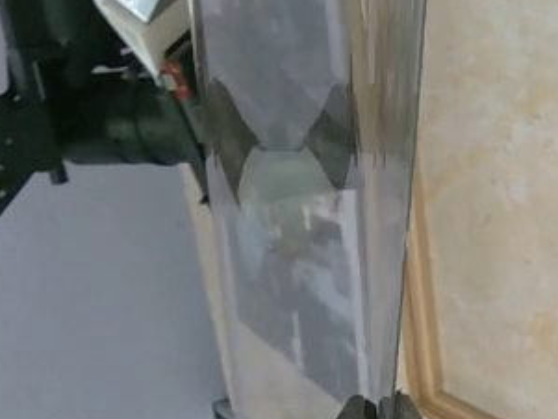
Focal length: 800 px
Operator: For this image, determine the depth of the spot at pixel x=71, y=99. A rough figure will do. Say it as you would aloud.
Robot: Fifty centimetres
Operator: For this image, determine the depth of the spot at pixel x=125, y=65. A rough figure will do. Say it as you would aloud.
Robot: Fifty centimetres
Operator: For this image, determine the depth of the spot at pixel x=557, y=25. A rough figure will do. Say it as you would aloud.
Robot: Thirty-two centimetres
Operator: For this image, determine the depth of the spot at pixel x=501, y=78. A rough figure will do. Say it as you would aloud.
Robot: Thirty-six centimetres
Operator: For this image, determine the depth of the spot at pixel x=175, y=403. A rough figure will do. Say it as you would aloud.
Robot: Ninety-three centimetres
Operator: For this image, determine the depth of the spot at pixel x=503, y=132. A rough figure will do. Say it as you would aloud.
Robot: Thirty-seven centimetres
Operator: Please tell me the depth of the spot at pixel x=540, y=293 as seen from the camera. A rough figure will do. Say it as you would aloud.
Robot: Thirty-six centimetres
